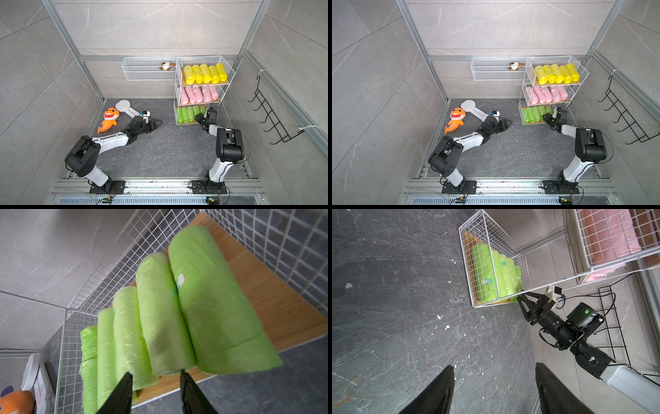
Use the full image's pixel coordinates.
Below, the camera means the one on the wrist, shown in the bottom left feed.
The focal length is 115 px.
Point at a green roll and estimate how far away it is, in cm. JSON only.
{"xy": [163, 315], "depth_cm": 11.0}
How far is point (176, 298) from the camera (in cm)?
12.0
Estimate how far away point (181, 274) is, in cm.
10.8
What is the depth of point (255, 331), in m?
0.07
